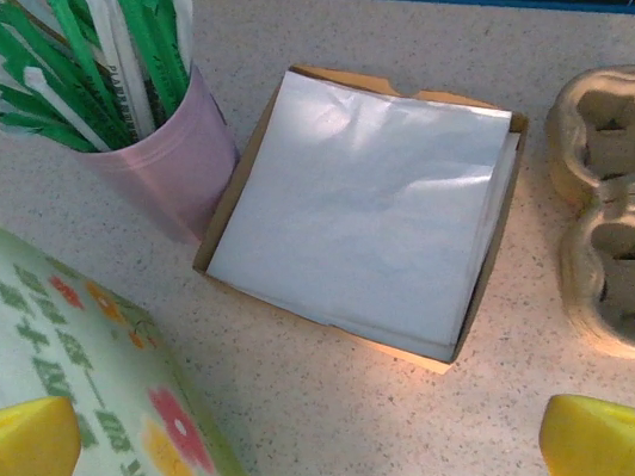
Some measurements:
Q: Pick the farther one: the spot at <369, 158> or the spot at <461, 316>.
A: spot at <369, 158>
Q: I need to know if the spot at <155, 410> is closer than 10 cm to the camera. Write 1 for yes and 0 for no.
A: 0
Q: How far from the camera would you say the spot at <443, 379> is? [cm] Just the number.
A: 36.4
Q: Depth check: which is nearer the camera, the spot at <142, 388> or the spot at <414, 221>?
A: spot at <142, 388>
Q: How far off is the spot at <145, 0> from the spot at <142, 388>? [cm] Just the number.
A: 21.7
